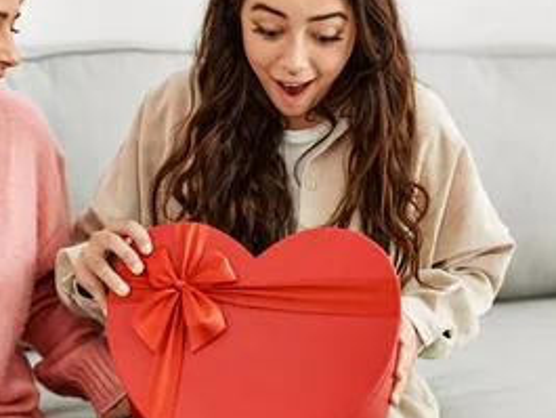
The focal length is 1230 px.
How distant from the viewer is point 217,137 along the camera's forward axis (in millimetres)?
1414

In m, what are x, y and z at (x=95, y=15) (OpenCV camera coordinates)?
(-0.29, -0.30, 1.94)

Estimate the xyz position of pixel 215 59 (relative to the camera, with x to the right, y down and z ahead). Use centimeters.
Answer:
(-7, -17, 143)

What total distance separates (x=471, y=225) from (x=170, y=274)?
40 cm

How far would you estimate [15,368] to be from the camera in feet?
4.51

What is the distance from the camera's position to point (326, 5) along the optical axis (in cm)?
131

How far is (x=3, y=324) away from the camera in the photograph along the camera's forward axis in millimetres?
1320

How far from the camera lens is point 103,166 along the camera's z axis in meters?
1.68

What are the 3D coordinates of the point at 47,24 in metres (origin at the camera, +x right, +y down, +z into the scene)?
(-0.36, -0.29, 1.91)

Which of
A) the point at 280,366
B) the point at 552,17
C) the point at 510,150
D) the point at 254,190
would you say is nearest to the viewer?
the point at 280,366

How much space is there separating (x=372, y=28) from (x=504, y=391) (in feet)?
1.65

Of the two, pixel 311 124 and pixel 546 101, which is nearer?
pixel 311 124

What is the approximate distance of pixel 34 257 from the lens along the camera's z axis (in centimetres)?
137

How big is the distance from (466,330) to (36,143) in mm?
534

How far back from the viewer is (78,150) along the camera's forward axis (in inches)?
66.1

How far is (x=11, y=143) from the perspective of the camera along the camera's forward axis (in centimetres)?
135

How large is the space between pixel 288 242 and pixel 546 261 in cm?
76

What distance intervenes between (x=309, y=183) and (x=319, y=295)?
0.22 meters

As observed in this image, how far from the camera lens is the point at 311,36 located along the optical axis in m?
1.33

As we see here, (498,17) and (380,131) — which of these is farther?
(498,17)

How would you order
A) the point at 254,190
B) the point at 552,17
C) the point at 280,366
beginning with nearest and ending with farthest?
the point at 280,366 < the point at 254,190 < the point at 552,17

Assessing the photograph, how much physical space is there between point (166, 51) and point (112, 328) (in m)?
0.65

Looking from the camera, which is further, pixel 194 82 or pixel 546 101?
pixel 546 101
